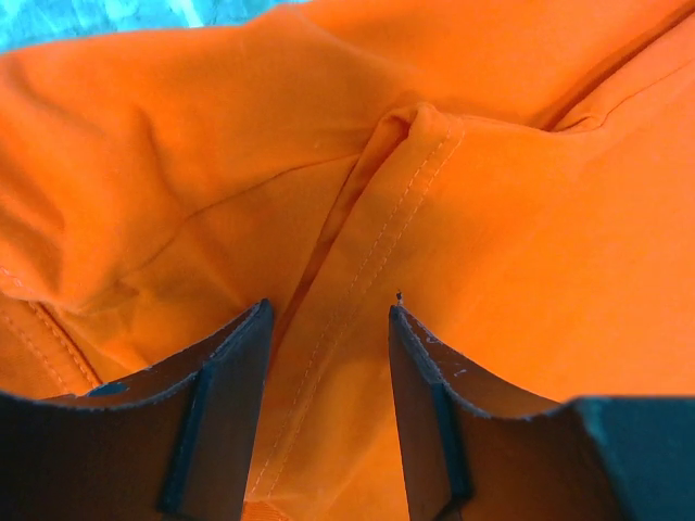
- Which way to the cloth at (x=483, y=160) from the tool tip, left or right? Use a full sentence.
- Aligning the TCP with the cloth at (x=483, y=160) requires a shift to the right.
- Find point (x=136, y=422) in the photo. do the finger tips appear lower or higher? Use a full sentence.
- The finger tips are higher in the photo.
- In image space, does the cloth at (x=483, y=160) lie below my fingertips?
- No.
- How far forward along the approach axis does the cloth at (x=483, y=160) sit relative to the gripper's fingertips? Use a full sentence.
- The axial distance from the jaws to the cloth at (x=483, y=160) is 4.1 cm.
